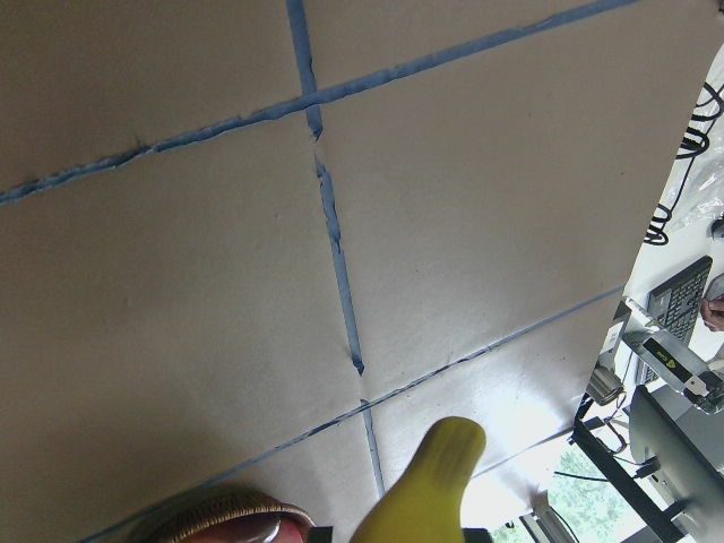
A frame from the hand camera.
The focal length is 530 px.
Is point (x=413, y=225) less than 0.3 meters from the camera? No.
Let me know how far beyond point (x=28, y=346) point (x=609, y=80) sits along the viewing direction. 0.087 meters.
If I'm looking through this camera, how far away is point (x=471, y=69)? 0.386 meters.
